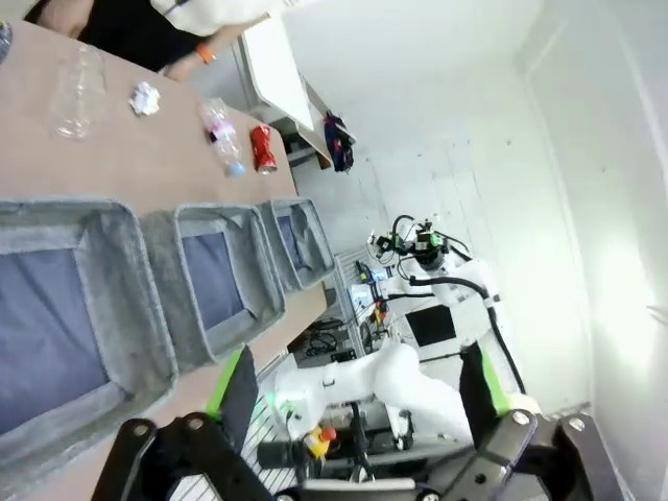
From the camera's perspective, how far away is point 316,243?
3.481 feet

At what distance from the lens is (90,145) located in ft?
1.389

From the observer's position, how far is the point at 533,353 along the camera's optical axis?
3675 mm

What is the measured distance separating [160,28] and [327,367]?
36.33 inches

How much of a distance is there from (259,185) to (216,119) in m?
0.239

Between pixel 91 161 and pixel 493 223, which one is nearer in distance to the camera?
pixel 91 161

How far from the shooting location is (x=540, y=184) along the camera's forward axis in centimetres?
360.5

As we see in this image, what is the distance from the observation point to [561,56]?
8.428 feet

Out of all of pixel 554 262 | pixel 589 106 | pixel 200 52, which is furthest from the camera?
pixel 554 262

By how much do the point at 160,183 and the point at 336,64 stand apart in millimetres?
2912

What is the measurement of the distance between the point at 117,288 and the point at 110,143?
0.728 ft

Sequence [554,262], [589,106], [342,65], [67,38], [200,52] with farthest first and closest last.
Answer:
[554,262]
[342,65]
[589,106]
[200,52]
[67,38]

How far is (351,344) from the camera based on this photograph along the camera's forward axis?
7.045ft

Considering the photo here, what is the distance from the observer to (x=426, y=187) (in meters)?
3.922

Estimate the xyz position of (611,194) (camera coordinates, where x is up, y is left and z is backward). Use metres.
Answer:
(0.499, -2.235, -2.499)

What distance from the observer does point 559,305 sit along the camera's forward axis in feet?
11.753

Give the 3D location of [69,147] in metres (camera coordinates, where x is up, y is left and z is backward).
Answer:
(0.138, 0.342, -0.386)

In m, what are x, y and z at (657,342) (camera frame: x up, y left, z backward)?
(-0.662, -2.434, -2.084)

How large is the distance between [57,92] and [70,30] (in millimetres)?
210

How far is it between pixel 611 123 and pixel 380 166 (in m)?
2.423

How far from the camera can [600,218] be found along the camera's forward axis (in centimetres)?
277.1

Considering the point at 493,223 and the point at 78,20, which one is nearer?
the point at 78,20
